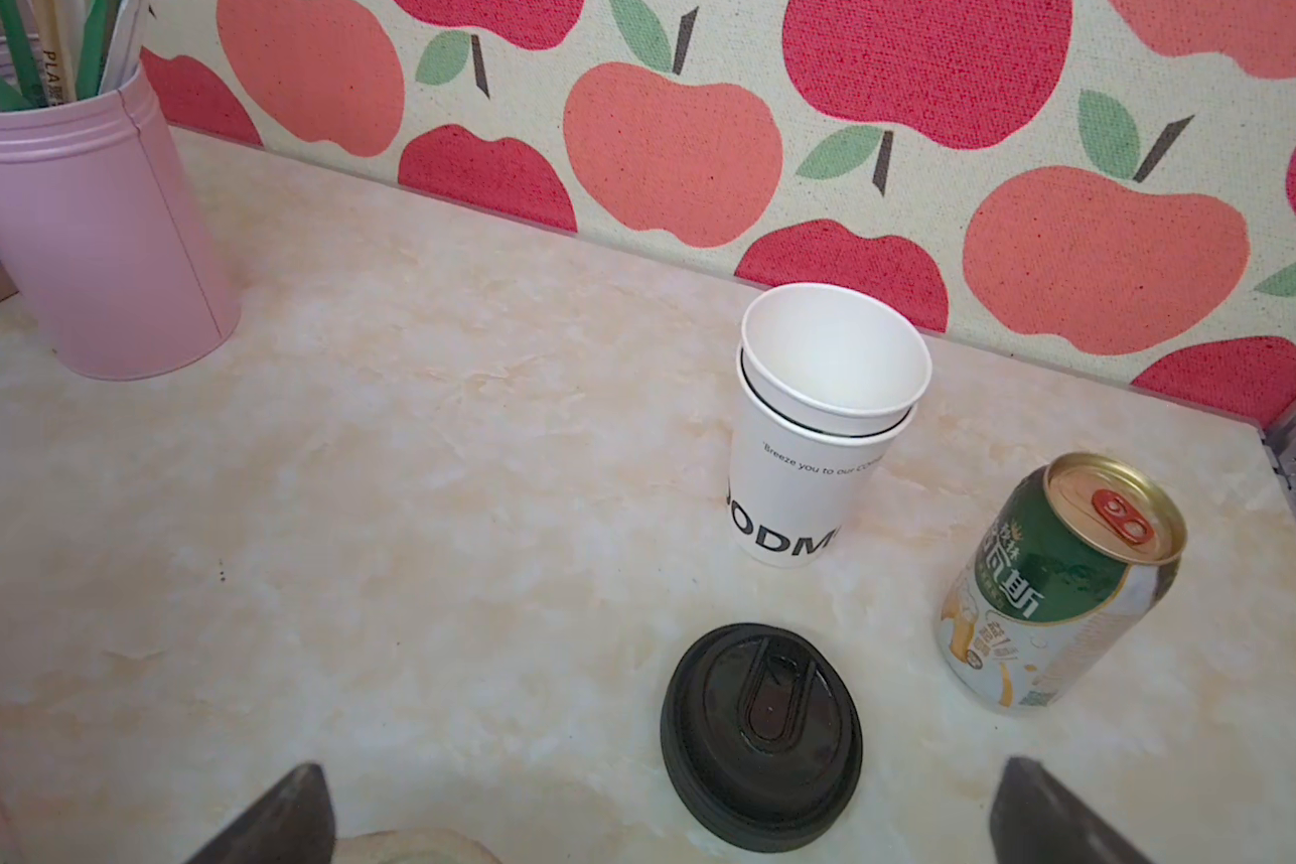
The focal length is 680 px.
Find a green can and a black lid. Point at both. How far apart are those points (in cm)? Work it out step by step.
Green can: at (1076, 559), depth ≈ 26.6 cm
Black lid: at (761, 719), depth ≈ 29.2 cm
Gap across the image ≈ 13.9 cm
Depth gap = 29.2 - 26.6 = 2.6 cm
Distance = √(gap across the image² + depth gap²) = √(13.9² + 2.6²) = 14.1 cm
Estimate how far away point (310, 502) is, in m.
0.378
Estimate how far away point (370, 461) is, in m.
0.401
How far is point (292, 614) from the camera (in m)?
0.332
